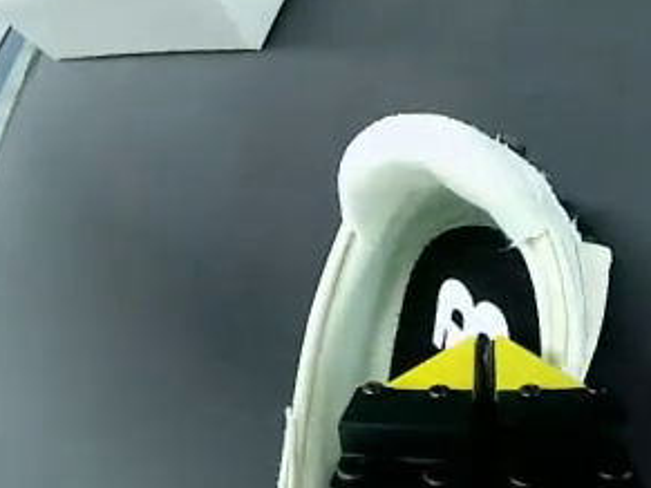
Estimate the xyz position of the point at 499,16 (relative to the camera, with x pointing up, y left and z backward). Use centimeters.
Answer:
(12.1, -8.8, -21.7)

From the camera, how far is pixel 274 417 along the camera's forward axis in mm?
233

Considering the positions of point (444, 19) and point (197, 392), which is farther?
point (197, 392)

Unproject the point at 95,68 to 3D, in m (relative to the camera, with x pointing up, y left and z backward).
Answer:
(0.158, 0.250, -0.419)

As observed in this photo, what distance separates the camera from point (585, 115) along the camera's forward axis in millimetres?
184

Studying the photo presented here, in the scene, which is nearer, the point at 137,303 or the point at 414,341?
the point at 414,341

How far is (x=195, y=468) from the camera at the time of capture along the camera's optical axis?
254mm

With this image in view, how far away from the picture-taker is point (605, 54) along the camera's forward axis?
0.184 metres

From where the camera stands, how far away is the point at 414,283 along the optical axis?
15.0 cm

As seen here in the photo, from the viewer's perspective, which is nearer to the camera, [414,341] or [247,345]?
[414,341]

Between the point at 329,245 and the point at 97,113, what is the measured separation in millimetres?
290

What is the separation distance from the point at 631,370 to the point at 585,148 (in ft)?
0.332

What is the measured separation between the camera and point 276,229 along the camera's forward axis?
25.5 centimetres

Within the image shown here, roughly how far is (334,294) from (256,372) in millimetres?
126

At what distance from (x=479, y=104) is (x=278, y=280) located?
13.6 centimetres

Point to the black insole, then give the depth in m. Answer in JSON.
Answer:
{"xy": [450, 298], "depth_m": 0.139}

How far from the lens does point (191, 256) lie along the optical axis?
283 millimetres

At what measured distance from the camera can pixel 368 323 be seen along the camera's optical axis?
0.142 meters
